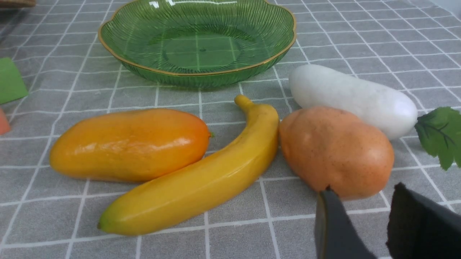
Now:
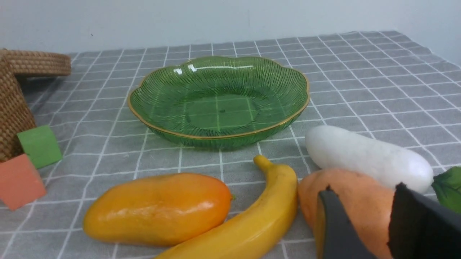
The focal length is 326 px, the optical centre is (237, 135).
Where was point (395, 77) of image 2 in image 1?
[385, 21]
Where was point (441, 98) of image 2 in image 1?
[430, 43]
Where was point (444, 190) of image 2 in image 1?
[427, 130]
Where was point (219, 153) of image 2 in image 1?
[199, 93]
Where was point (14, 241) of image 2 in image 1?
out of view
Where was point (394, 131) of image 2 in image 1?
[380, 74]
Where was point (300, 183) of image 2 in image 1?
[282, 122]
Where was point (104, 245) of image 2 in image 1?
[74, 182]
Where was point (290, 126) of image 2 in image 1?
[274, 67]
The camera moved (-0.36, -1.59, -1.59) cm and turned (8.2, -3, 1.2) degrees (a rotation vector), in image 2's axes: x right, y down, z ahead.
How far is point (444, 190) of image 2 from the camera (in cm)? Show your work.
Match in image 1: (427, 130)
Lens distortion: small
Without the rotation = (427, 130) rotated by (-8.2, 3, -1.2) degrees = (452, 173)
Shift in y = 173 - 190 = -17 px
Pixels from centre = 173 - 135 = 38 px
Depth = (focal length × move down - pixels from centre × move ahead) / shift = (326 × (-1.59) - 38 × (-1.59)) / (-17) = (-518.34 - (-60.42)) / (-17) = -457.92 / (-17) = 26.9 cm
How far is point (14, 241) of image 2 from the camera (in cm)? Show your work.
Match in image 1: out of view, so can't triangulate
Depth ≈ 29.7 cm
